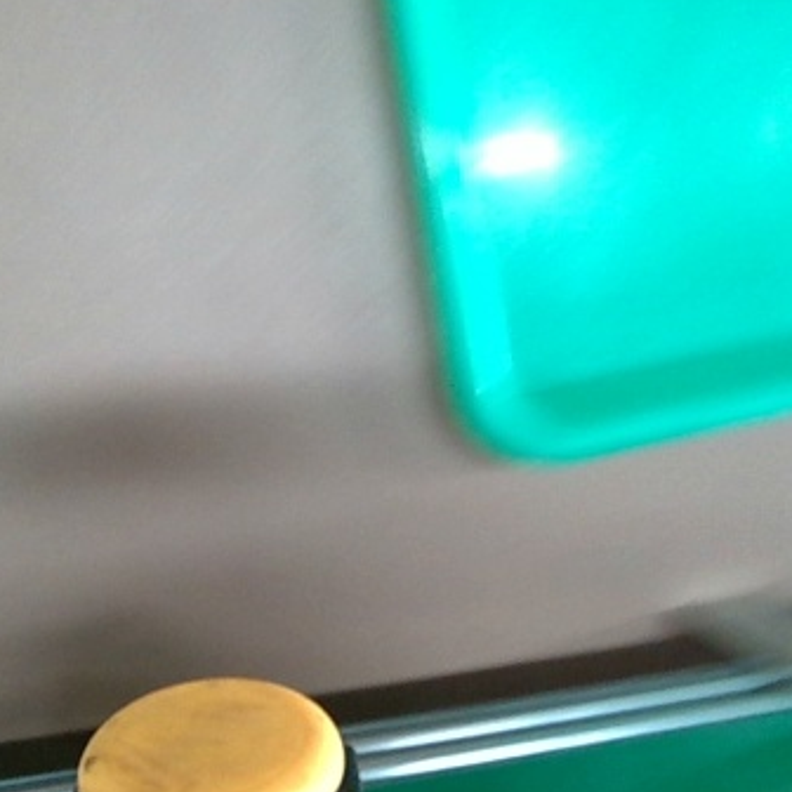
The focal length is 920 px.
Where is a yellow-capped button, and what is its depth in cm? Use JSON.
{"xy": [203, 776], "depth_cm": 12.5}
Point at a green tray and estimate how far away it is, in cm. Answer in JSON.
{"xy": [727, 135], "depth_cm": 27.8}
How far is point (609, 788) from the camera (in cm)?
23.5
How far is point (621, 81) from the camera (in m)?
0.272
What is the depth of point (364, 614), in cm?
29.6
